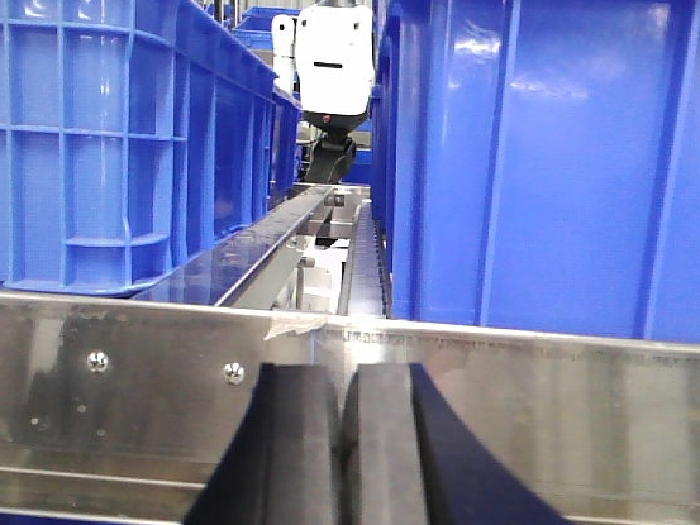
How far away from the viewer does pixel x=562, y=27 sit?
I'd say 235 mm.
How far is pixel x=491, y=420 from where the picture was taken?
Around 248 mm.
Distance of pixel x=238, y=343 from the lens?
Close to 254 mm.
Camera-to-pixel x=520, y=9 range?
Roughly 232 mm from the viewpoint.
